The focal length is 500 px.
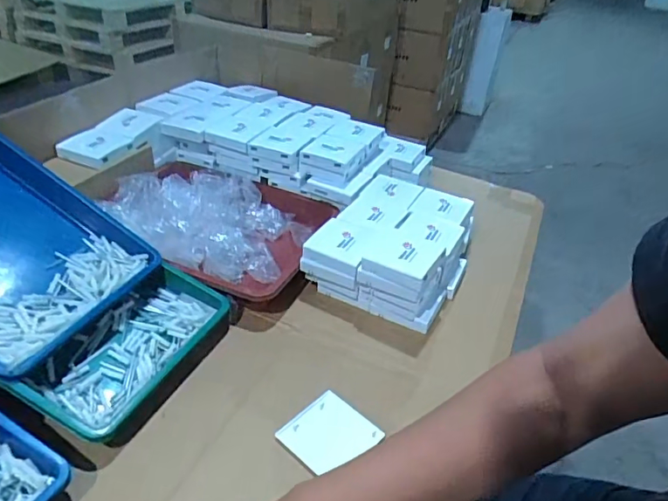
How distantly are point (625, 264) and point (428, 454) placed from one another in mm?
2050

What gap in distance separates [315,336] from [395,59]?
2066 millimetres

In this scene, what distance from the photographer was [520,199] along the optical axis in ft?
3.368

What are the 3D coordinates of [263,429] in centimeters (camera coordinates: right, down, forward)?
(-8.0, 20.2, 56.6)

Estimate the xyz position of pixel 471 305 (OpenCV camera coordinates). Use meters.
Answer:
(0.260, 0.104, 0.943)

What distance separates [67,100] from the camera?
80.9 cm

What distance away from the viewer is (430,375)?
0.631m

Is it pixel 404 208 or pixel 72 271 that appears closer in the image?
pixel 72 271

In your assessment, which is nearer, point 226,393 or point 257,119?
point 226,393

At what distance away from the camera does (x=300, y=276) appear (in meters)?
0.705

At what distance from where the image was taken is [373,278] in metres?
0.662

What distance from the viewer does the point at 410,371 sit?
636 millimetres

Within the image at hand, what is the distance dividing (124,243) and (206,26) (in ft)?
4.228

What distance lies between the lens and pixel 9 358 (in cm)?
51.7

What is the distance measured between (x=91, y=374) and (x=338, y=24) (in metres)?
1.469

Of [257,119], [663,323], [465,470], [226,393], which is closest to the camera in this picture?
[663,323]

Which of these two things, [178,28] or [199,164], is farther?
[178,28]

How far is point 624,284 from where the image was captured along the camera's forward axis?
2.099 m

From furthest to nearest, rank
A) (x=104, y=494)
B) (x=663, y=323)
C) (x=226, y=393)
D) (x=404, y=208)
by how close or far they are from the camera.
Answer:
1. (x=404, y=208)
2. (x=226, y=393)
3. (x=104, y=494)
4. (x=663, y=323)

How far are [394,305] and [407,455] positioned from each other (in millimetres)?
290

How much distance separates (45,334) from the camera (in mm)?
553

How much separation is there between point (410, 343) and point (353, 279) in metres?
0.115

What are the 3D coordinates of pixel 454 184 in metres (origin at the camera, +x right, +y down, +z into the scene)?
(0.249, -0.136, 1.037)
